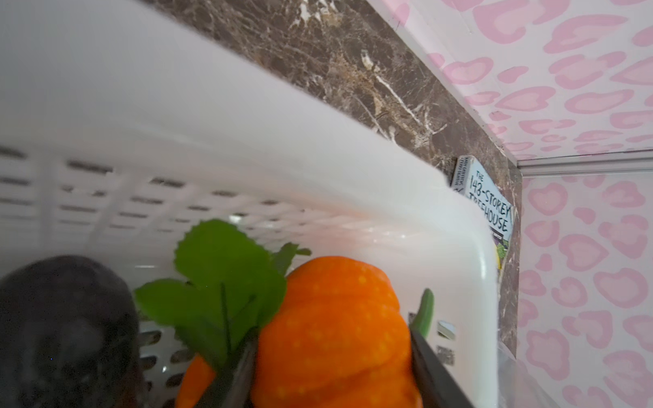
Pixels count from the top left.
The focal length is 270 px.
The spot at (319, 106): less than 0.032 meters from camera?
=> No.
Of the spot at (364, 81) and the spot at (526, 53), which has the smaller depth?
=> spot at (364, 81)
What's the spatial distance between the spot at (364, 81) and the spot at (455, 139) (meters)?
=> 0.19
What's the depth of the spot at (333, 35) in this frame (meters)?
=> 0.20
I'd like the distance from the camera to the spot at (433, 386). (in meters)
=> 0.07
Find the distance between the spot at (333, 35) and the spot at (319, 106). (in meters)
=> 0.18
